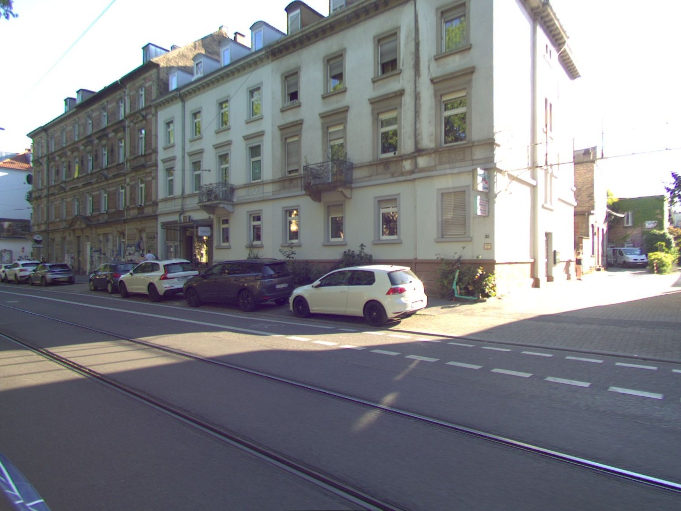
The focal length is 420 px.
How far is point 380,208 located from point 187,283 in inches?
331

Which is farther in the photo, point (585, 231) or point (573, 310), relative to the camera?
point (585, 231)

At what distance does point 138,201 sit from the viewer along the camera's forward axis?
105ft

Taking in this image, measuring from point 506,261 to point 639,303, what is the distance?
13.6ft

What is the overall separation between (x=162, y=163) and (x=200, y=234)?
7601 mm

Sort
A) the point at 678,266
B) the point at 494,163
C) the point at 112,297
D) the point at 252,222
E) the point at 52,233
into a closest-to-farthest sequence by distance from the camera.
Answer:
1. the point at 494,163
2. the point at 112,297
3. the point at 252,222
4. the point at 678,266
5. the point at 52,233

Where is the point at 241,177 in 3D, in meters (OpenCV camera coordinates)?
(-5.62, -4.32, 24.14)

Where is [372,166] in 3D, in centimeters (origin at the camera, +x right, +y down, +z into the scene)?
(138, -375, 1840)

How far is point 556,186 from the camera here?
21.5 m

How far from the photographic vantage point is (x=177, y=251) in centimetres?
2876

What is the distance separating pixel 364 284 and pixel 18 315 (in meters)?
9.72

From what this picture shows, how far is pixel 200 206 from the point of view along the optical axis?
82.7ft

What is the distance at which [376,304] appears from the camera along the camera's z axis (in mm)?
10597

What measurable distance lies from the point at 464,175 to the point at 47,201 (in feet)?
151

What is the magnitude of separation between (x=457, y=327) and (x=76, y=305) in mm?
13561

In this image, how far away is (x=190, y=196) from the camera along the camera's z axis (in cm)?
2732

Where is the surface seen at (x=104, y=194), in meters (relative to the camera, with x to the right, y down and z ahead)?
(-20.38, -5.11, 36.43)

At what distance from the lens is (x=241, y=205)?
953 inches

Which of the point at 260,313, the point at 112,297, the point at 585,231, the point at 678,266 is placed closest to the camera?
the point at 260,313

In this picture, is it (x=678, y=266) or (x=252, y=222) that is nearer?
(x=252, y=222)

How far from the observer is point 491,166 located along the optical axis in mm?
14915

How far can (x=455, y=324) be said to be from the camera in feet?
33.6

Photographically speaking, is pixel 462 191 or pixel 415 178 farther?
pixel 415 178
